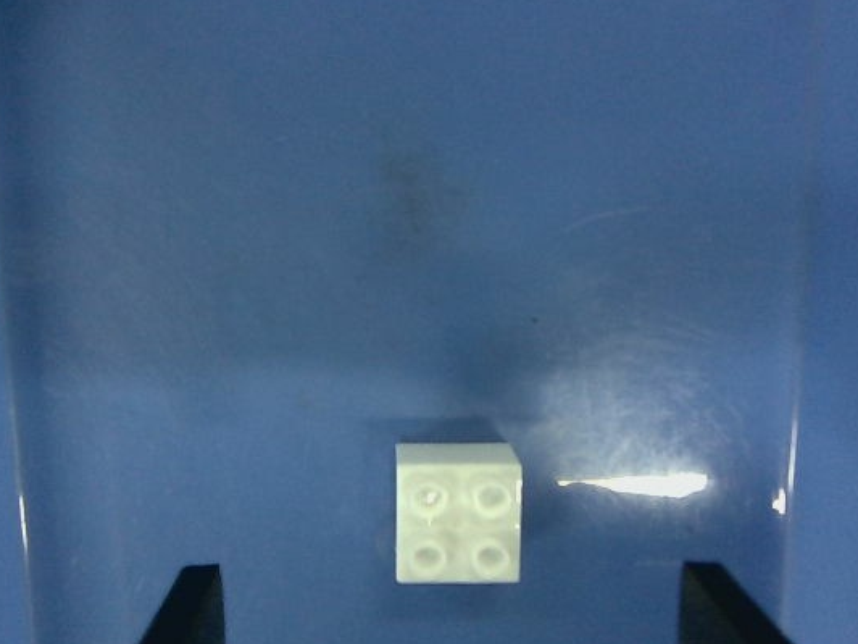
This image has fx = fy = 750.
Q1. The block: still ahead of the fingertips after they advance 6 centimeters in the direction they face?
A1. No

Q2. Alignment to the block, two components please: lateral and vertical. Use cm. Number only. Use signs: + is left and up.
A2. [-0.4, 0.3]

